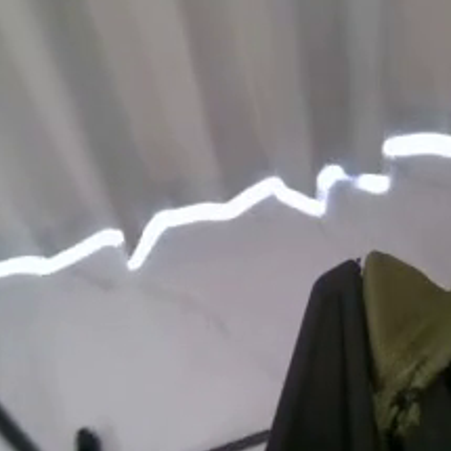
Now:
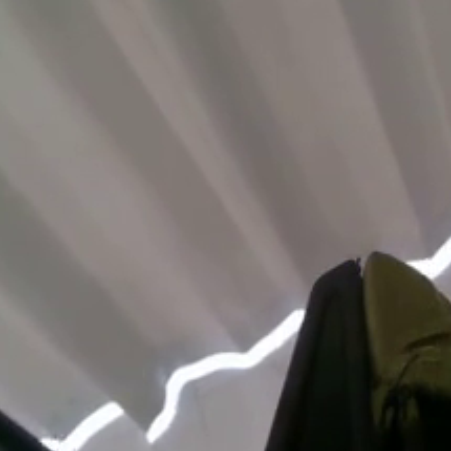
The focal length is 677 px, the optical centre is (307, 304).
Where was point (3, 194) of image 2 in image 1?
out of view
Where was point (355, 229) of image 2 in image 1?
[164, 165]
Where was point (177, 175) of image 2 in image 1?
[3, 71]
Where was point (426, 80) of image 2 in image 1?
[237, 40]
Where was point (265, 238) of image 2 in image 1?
[79, 149]
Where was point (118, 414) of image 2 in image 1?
out of view
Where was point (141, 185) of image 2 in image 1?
out of view
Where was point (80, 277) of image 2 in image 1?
out of view
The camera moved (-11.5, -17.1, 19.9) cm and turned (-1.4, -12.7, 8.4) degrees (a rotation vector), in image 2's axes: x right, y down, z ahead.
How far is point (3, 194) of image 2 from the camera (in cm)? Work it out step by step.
Match in image 1: out of view, so can't triangulate
Depth ≈ 99.2 cm
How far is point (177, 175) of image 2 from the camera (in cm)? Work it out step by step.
Match in image 1: (3, 71)
Lens distortion: small
With the camera's turn undone = (3, 71) rotated by (1.4, 12.7, -8.4) degrees = (138, 104)
Disparity in y = 104 - 175 = -71 px
Pixels from centre = 104 - 304 = -200 px
Depth = (focal length · move down - pixels from centre · move ahead) / disparity = (677 · (-17.1) - (-200) · 19.9) / (-71) = (-11576.7 - (-3980)) / (-71) = -7596.7 / (-71) = 107.0 cm
